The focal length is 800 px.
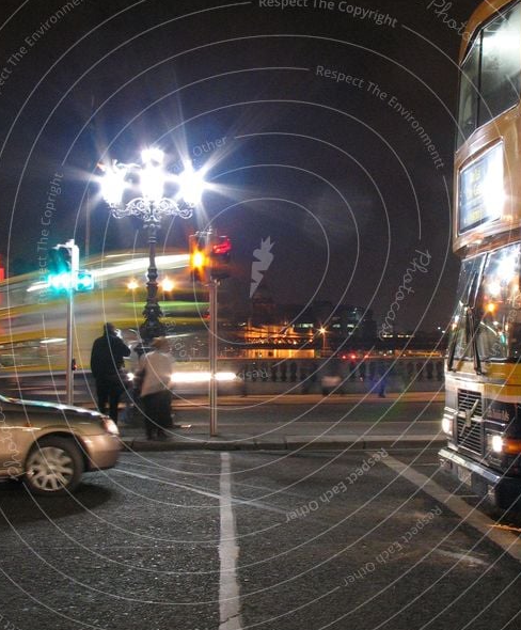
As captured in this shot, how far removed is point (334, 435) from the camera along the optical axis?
14.7 metres

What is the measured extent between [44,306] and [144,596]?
2553 cm

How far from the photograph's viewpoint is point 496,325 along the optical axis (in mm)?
7870

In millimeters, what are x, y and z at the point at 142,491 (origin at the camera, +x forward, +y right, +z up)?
(9607, -1403, -2100)

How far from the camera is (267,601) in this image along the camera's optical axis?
5.53 metres

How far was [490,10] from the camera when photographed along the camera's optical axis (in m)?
8.32

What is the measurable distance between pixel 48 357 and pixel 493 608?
2638 cm

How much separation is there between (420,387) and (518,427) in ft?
67.5

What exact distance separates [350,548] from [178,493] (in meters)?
3.01

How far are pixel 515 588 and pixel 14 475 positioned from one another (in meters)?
5.76

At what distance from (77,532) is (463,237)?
5098mm

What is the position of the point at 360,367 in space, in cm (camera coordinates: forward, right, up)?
(2702, 335, -177)

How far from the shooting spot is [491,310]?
8.05m

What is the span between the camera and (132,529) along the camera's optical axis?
7.69 meters

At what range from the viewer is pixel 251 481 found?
34.2 feet

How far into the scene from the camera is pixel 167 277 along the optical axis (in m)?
27.5

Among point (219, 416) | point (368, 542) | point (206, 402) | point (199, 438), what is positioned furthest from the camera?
point (206, 402)

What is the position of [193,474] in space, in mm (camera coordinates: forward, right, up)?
(10937, -904, -2160)

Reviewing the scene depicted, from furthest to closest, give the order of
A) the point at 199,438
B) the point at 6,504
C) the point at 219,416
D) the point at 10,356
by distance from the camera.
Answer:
the point at 10,356 → the point at 219,416 → the point at 199,438 → the point at 6,504

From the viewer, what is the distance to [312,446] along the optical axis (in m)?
13.7

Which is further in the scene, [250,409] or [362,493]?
[250,409]

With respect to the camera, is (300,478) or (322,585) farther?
(300,478)
